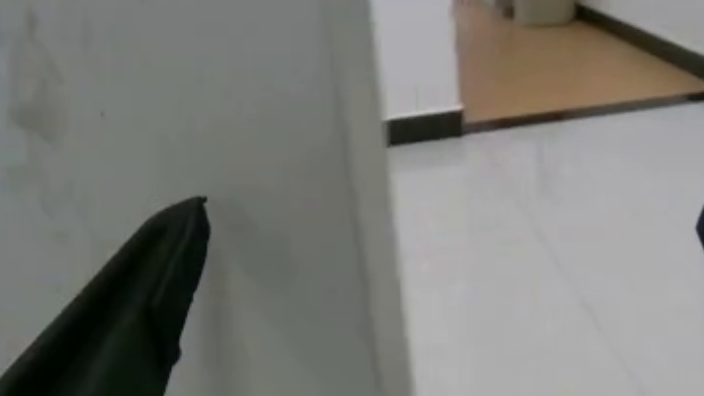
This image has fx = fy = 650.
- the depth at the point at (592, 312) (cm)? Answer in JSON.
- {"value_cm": 103.3}
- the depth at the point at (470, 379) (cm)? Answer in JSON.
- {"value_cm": 92.3}
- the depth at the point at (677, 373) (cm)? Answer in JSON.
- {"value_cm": 89.8}
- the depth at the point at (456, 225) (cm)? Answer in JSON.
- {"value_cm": 130.5}
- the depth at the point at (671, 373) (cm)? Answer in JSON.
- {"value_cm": 90.1}
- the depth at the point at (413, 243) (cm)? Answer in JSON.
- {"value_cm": 125.6}
